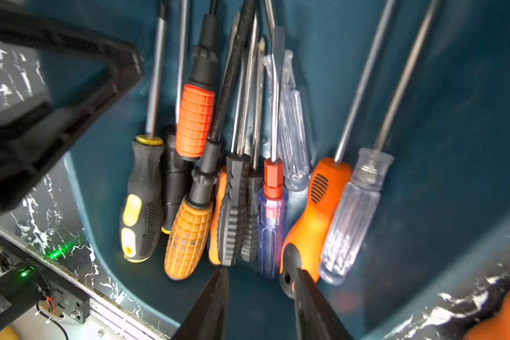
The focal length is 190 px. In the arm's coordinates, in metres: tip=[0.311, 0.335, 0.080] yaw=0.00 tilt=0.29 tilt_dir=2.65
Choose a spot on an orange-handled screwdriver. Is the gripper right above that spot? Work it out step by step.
Orange-handled screwdriver: at (316, 209)
Where the gripper would land: (278, 229)
Error right in the picture ≈ 0.023 m
Error up in the picture ≈ 0.020 m
Picture right, in the arm's axes = (cos(yaw), sin(yaw)) = (cos(0.00), sin(0.00)) = (1.000, 0.000)
Picture up, in the arm's axes = (-sin(yaw), cos(yaw)) = (0.000, 1.000)
Move = error right × picture right + error up × picture up = 0.023 × (1.000, 0.000) + 0.020 × (0.000, 1.000) = (0.023, 0.020) m
Target = tip + move = (0.311, 0.335) + (0.023, 0.020) = (0.334, 0.355) m
Length of the move = √(0.023² + 0.020²) = 0.030 m
Lined up (within 0.02 m)? 0.030 ≥ 0.02, so no
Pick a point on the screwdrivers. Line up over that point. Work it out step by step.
Screwdrivers: at (232, 189)
Where the gripper would land: (278, 229)
Error right in the picture ≈ -0.030 m
Error up in the picture ≈ 0.027 m
Picture right, in the arm's axes = (cos(yaw), sin(yaw)) = (cos(0.00), sin(0.00)) = (1.000, 0.000)
Picture up, in the arm's axes = (-sin(yaw), cos(yaw)) = (0.000, 1.000)
Move = error right × picture right + error up × picture up = -0.030 × (1.000, 0.000) + 0.027 × (0.000, 1.000) = (-0.030, 0.027) m
Target = tip + move = (0.311, 0.335) + (-0.030, 0.027) = (0.281, 0.362) m
Length of the move = √((-0.030)² + 0.027²) = 0.040 m
Lined up already (within 0.02 m)? 0.040 ≥ 0.02, so no
